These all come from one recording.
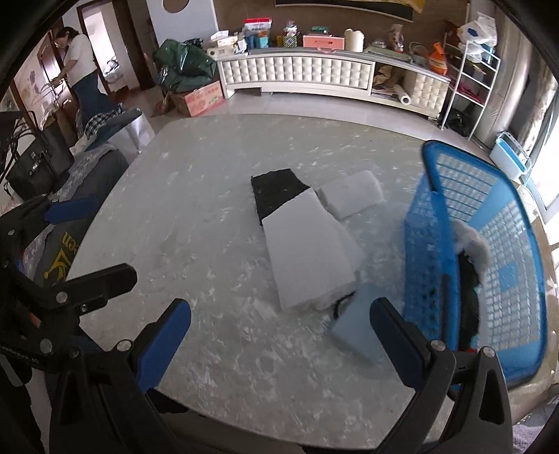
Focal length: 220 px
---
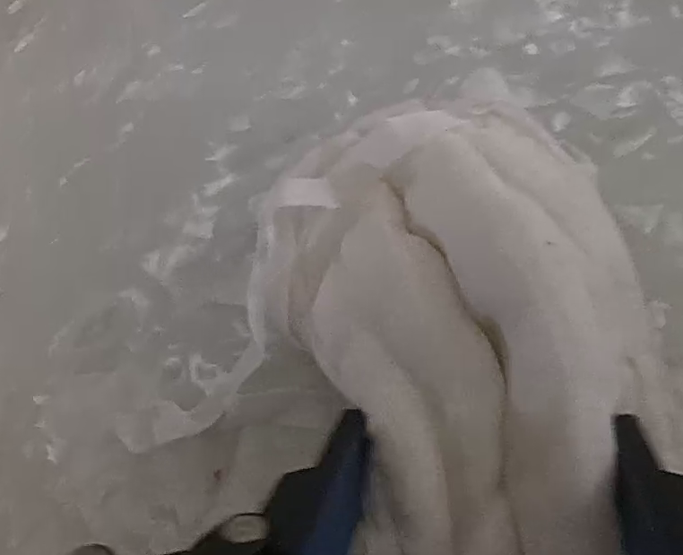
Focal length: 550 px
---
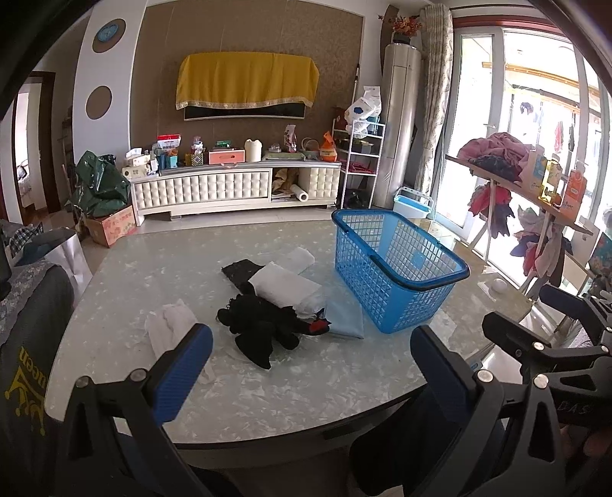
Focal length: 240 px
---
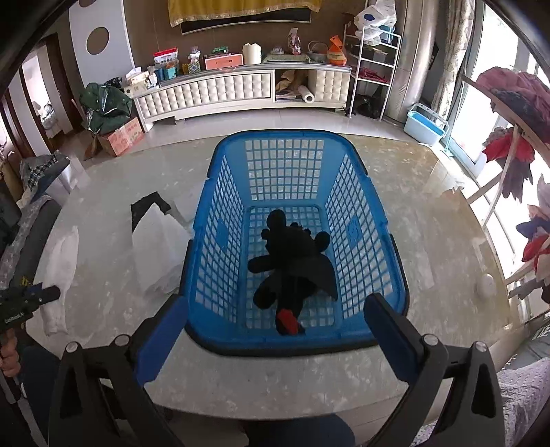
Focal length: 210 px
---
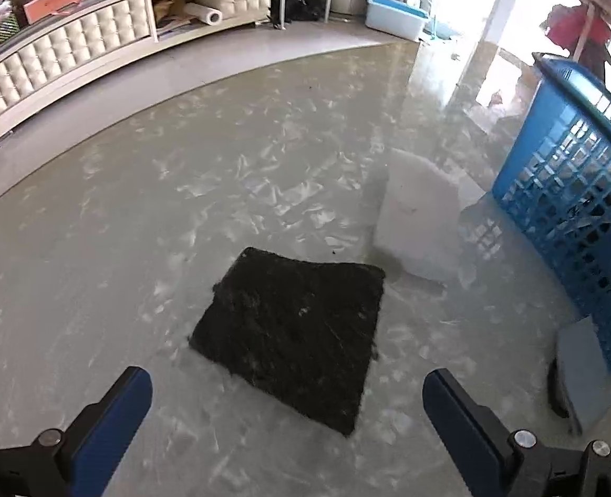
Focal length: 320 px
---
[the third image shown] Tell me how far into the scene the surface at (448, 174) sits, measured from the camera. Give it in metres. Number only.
1.819
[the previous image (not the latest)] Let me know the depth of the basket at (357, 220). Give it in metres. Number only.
0.223
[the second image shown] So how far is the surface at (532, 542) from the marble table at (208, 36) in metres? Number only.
0.173
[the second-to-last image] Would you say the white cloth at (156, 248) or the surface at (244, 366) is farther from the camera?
white cloth at (156, 248)
